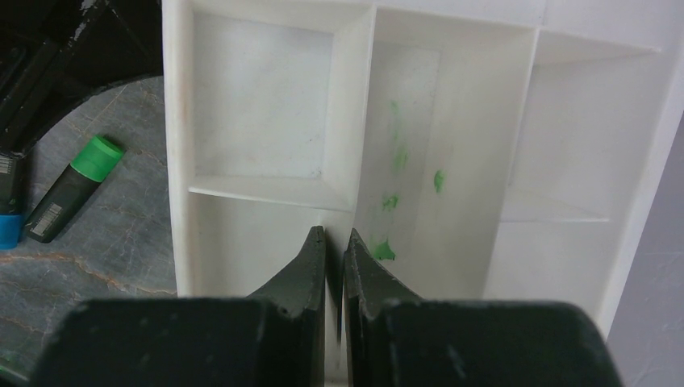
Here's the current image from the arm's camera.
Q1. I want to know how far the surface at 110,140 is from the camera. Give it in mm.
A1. That's 306 mm.

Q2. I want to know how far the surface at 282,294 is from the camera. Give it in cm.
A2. About 7.8 cm.

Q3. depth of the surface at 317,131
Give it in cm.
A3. Around 15.4 cm.

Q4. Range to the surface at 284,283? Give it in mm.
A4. 87 mm, roughly.

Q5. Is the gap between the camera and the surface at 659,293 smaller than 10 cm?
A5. no

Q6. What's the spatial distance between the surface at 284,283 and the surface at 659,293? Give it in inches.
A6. The distance is about 14.2 in.

